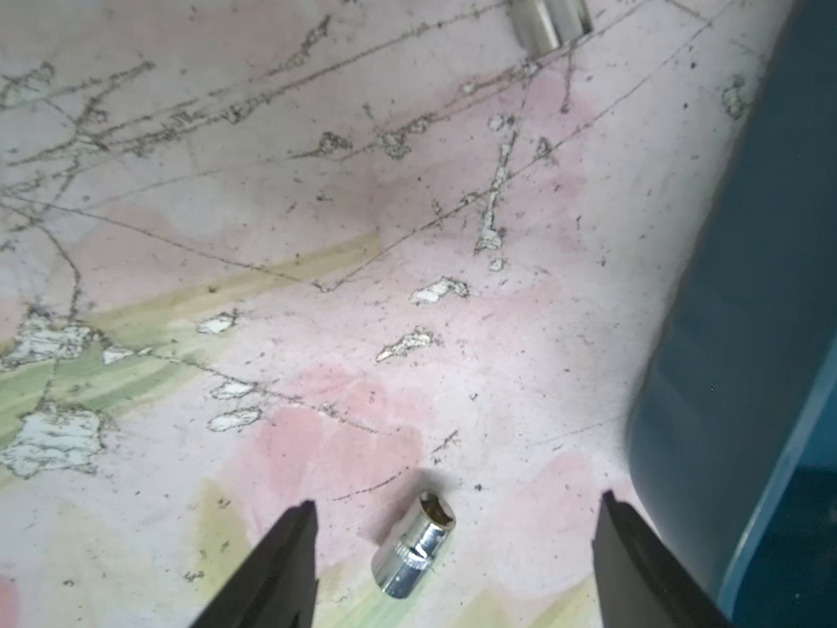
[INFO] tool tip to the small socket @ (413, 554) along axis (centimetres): 4.1
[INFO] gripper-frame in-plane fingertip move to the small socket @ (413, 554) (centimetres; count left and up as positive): [1.5, -6.8]
